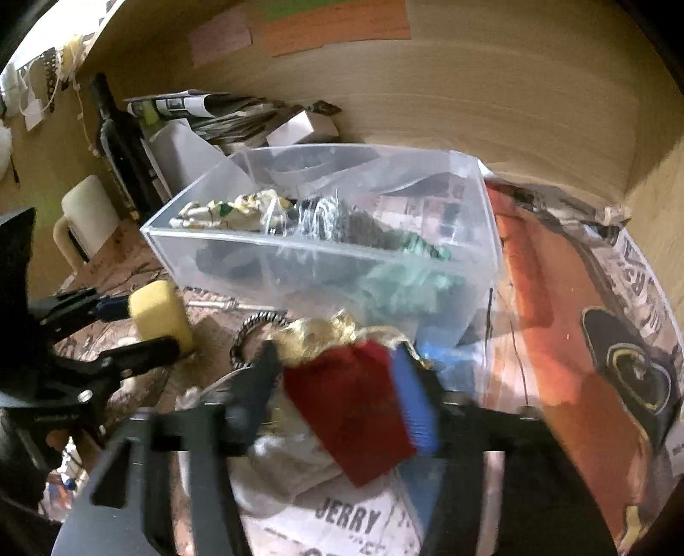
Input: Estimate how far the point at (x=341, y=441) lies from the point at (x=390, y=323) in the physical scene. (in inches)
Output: about 3.1 in
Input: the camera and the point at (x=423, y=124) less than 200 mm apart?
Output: no
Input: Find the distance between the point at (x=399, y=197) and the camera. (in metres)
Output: about 0.285 m
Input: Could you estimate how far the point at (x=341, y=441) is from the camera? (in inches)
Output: about 4.2 in
